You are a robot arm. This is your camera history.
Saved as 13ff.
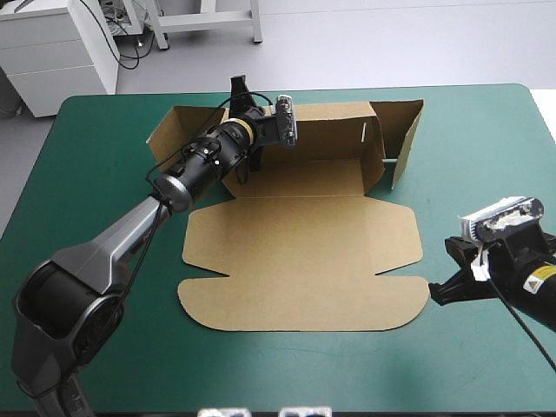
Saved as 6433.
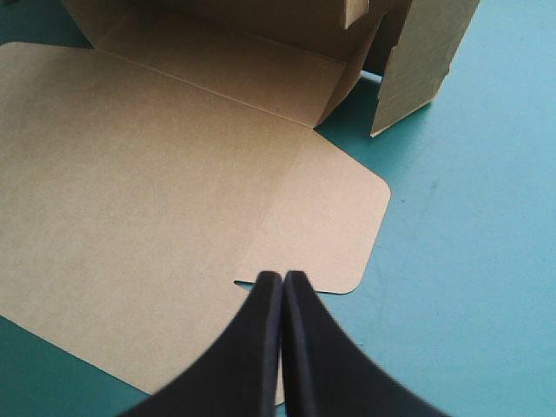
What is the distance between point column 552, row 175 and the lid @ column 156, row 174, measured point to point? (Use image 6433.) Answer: 0.39 metres
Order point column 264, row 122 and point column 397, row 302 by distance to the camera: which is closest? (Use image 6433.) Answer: Point column 397, row 302
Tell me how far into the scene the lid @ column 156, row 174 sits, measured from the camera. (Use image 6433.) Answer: 0.42 metres
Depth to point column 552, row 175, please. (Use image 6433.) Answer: 0.43 metres
